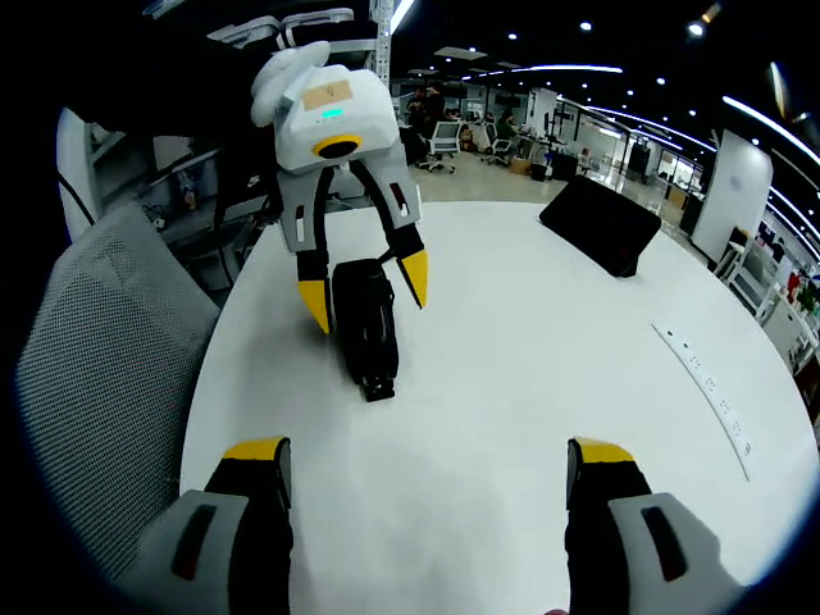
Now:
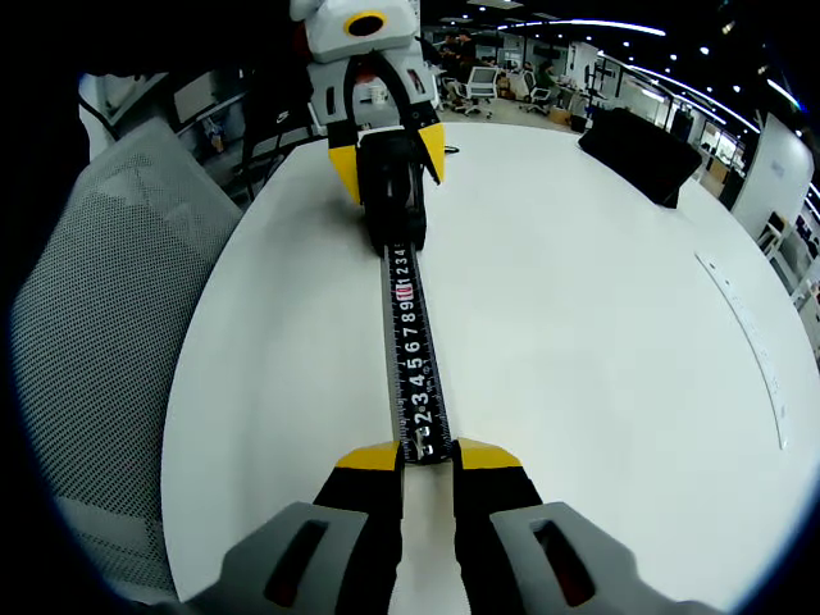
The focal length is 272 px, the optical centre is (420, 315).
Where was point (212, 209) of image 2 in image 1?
[190, 308]
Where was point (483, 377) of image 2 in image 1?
[454, 492]
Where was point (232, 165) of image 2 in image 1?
[204, 227]
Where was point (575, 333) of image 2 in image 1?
[531, 444]
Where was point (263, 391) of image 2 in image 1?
hidden
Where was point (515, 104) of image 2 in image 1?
[477, 156]
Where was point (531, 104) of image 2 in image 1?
[492, 156]
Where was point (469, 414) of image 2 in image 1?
[444, 522]
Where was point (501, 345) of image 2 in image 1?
[467, 464]
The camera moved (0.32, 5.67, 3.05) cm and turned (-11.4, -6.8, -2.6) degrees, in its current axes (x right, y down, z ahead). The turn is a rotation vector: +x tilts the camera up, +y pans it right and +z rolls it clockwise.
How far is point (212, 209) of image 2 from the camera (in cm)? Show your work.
Same point in image 1: (190, 308)
Lens distortion: too large to triangulate
Depth ~ 23.8 cm
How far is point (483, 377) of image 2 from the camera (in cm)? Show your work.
Same point in image 1: (454, 492)
Lens distortion: too large to triangulate
Depth ~ 14.6 cm
